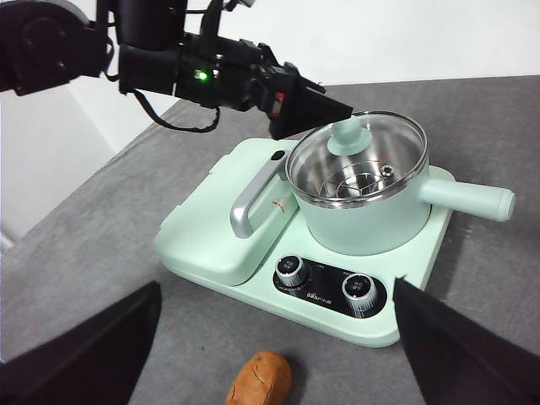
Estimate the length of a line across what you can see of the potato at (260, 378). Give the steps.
Actual size ~ 5.9 cm
Opposite edges: (235, 378), (292, 378)
Apparent size = 292 - 235 = 57 px
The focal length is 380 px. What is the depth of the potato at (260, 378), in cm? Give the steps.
Distance = focal length * actual size / apparent size = 380 * 5.9 / 57 = 39.3 cm
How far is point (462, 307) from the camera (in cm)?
41.4
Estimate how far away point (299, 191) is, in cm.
41.9
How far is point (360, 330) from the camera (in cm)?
37.8
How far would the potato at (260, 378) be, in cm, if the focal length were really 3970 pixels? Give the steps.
Distance = focal length * actual size / apparent size = 3970 * 5.9 / 57 = 410.9 cm
